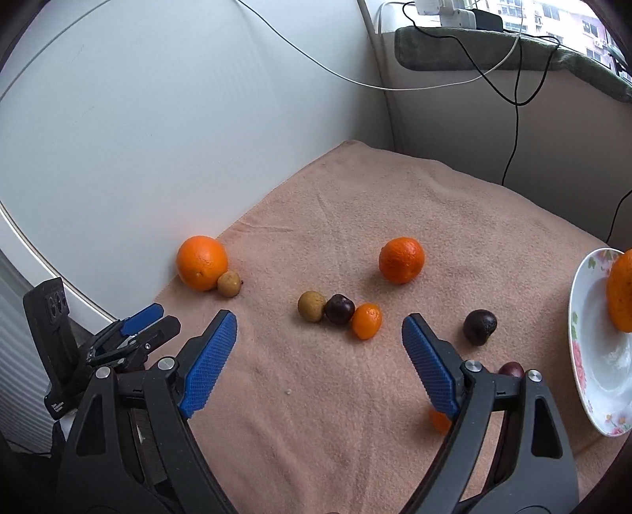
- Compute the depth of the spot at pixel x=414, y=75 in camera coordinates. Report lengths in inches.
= 13.0
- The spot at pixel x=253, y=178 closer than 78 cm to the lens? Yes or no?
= yes
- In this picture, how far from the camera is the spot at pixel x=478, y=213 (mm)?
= 220
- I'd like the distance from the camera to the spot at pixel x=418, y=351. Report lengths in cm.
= 8.9
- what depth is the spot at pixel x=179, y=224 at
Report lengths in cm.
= 27.6
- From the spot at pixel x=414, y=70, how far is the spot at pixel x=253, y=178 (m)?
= 0.342
